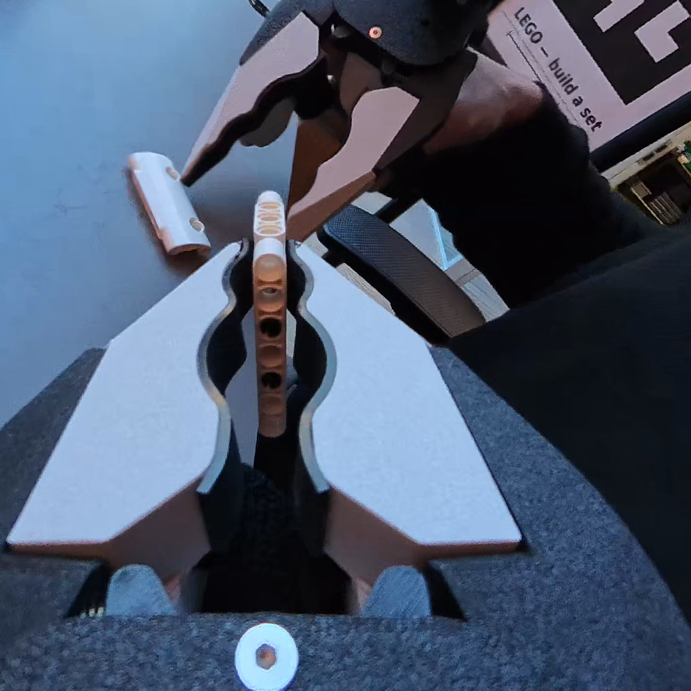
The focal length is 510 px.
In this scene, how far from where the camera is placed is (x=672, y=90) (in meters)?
0.52

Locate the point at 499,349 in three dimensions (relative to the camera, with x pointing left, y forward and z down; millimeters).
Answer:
(-86, 316, 0)

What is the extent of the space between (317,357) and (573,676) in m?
0.06

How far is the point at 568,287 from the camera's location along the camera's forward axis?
1.084 ft

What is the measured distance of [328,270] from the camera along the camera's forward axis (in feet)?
0.39

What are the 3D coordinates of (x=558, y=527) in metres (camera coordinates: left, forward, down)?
(-0.026, 0.073, 0.023)

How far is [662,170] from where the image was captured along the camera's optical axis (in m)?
4.84

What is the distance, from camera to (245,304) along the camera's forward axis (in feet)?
0.40

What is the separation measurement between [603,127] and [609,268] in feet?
1.02

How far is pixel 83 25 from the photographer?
26.3 centimetres

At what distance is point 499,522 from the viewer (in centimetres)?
7.2

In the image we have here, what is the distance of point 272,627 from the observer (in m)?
0.05

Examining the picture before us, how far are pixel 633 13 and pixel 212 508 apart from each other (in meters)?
0.64

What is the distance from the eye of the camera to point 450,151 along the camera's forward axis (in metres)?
0.34

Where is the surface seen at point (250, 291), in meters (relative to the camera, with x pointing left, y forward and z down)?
(0.025, 0.127, -0.014)
